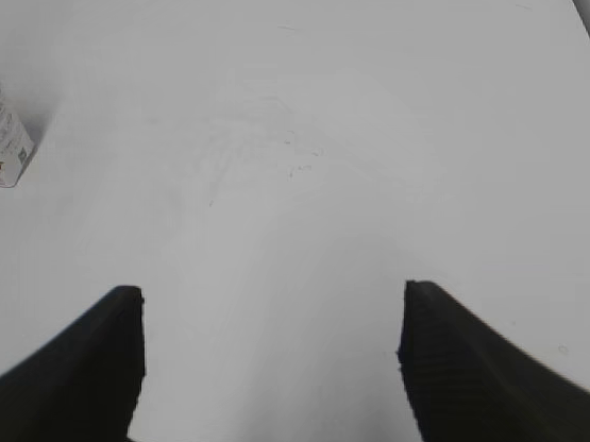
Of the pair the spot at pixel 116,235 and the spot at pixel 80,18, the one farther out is the spot at pixel 80,18.
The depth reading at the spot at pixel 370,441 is 32.4 centimetres.
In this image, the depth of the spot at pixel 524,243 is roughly 41.3 centimetres.
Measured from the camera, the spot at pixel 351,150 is 46.9 centimetres away.
